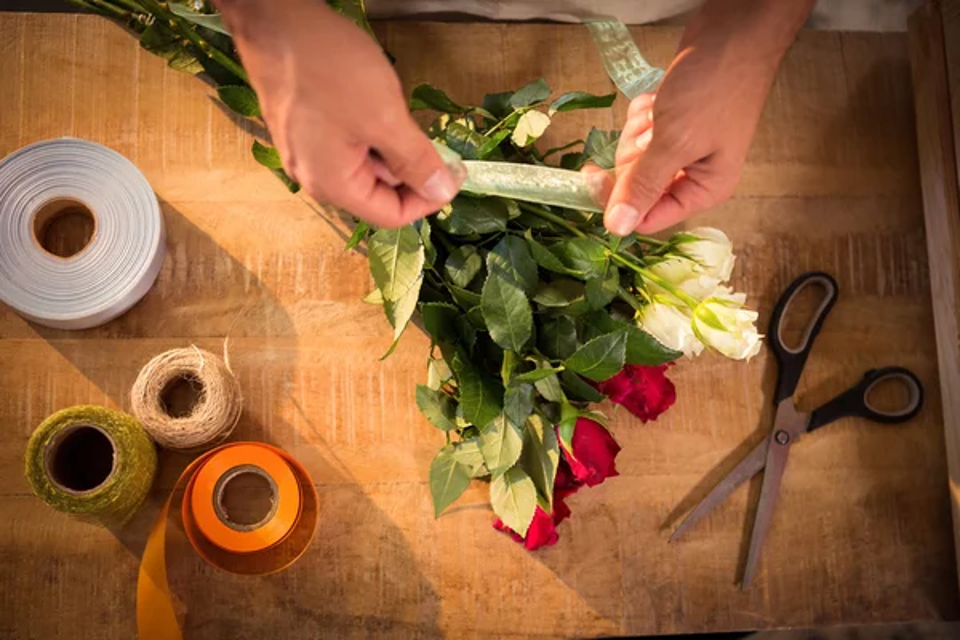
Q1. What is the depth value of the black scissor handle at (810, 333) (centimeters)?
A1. 76.6

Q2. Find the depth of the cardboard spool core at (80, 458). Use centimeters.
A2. 70.7

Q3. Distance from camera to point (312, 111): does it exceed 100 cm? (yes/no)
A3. No

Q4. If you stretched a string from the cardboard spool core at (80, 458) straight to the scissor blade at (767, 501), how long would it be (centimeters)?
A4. 44.3

